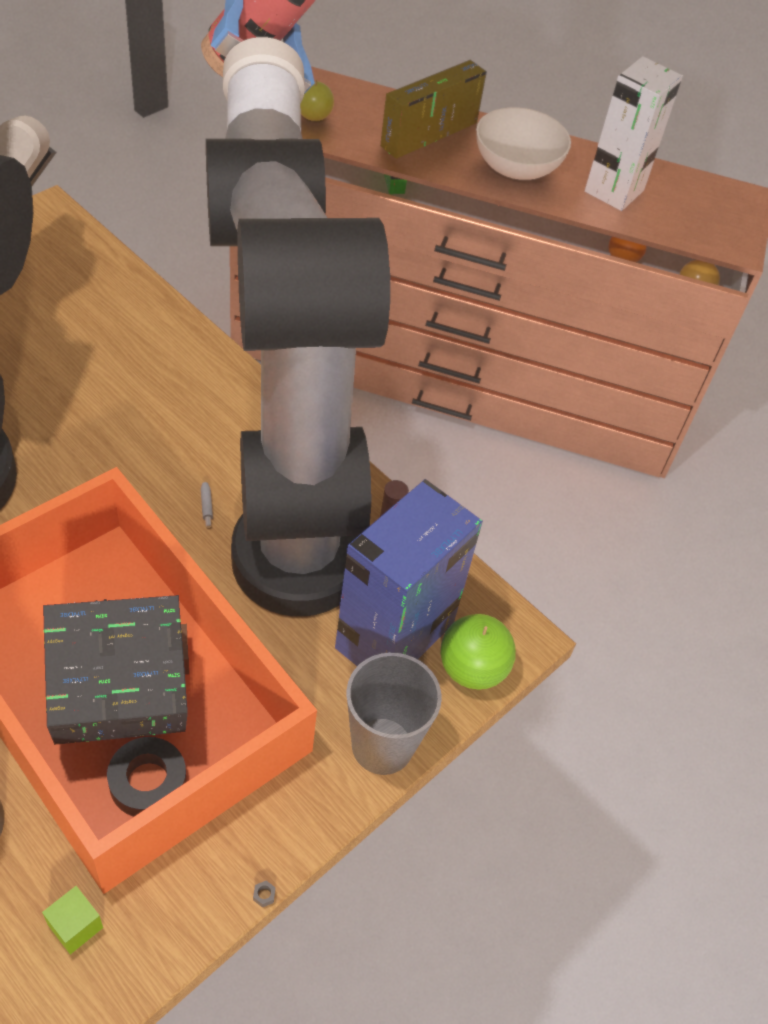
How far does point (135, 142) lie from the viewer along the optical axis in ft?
8.60

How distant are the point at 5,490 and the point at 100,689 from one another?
11.43 inches

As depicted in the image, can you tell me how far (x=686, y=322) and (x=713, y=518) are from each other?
46.2 centimetres

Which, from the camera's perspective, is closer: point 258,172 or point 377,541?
point 377,541

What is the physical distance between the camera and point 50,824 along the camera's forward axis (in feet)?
2.97

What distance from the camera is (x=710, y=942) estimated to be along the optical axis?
1648 mm

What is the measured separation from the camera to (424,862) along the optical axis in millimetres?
1676

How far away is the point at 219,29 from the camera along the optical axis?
1.11 meters

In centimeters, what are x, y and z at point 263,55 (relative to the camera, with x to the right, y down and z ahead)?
(-11.5, -43.4, 108.7)

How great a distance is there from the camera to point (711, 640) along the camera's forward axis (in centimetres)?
196.0

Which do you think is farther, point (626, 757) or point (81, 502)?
point (626, 757)

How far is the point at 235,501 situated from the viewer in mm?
1114

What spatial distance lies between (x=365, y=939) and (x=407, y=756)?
2.564ft

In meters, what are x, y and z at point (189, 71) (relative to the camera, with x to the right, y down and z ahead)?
(-0.478, -1.082, 2.810)

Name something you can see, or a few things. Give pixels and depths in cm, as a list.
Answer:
- block (73, 919): 83.5 cm
- box (406, 576): 88.5 cm

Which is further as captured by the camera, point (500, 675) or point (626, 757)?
point (626, 757)

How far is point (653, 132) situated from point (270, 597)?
3.567ft

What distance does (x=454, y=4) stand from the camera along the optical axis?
3122 millimetres
